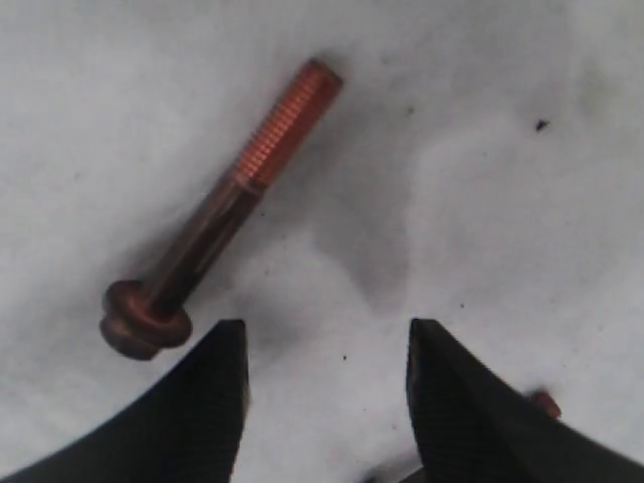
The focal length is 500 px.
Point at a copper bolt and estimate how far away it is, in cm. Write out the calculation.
Pixel: (146, 321)
Opposite edges: (115, 350), (323, 114)
Size in pixels = √((323 − 115)² + (350 − 114)²) = 315 px
Physical size ≈ 7.1 cm
Depth = focal length × physical size / size in pixels = 500 × 7.1 / 315 = 11.3 cm
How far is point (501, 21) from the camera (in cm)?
11.3
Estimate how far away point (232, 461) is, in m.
0.104
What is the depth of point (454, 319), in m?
0.152
